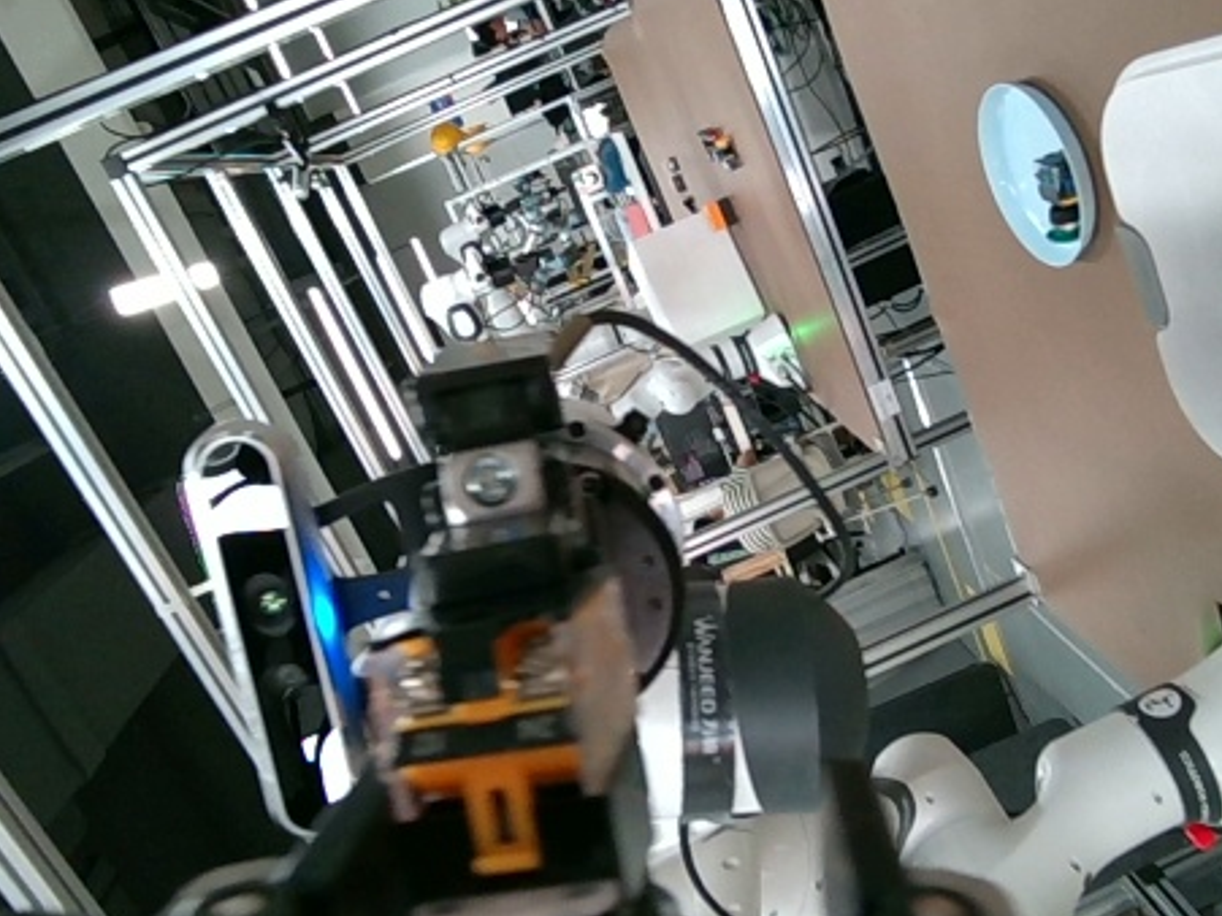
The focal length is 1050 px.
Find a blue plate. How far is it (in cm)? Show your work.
Pixel: (1025, 131)
Edges: (1009, 86), (1068, 263)
Size in the image = sqrt((1068 - 1009)^2 + (263 - 86)^2) = 187 px
Actual size: about 17.5 cm
Depth = focal length * actual size / size in the image = 1050 * 17.5 / 187 = 98.3 cm
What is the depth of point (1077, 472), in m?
1.281
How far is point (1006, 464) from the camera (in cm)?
153.6
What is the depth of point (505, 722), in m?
0.154
